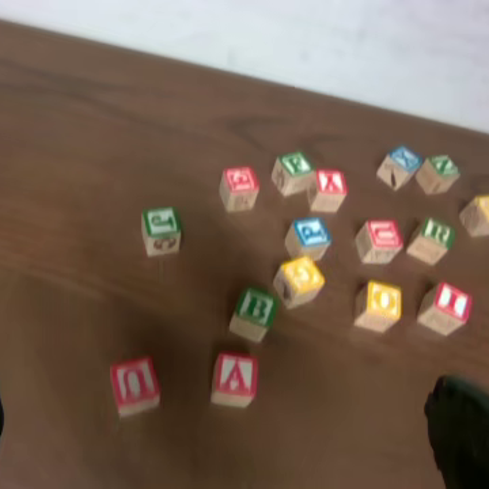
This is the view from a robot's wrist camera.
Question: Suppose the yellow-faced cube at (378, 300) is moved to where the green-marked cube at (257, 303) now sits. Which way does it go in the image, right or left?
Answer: Left

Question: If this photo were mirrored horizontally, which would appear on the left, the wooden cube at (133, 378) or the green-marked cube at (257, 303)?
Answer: The green-marked cube

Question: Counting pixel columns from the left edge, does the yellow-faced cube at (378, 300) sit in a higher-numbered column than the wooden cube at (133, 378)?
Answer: Yes

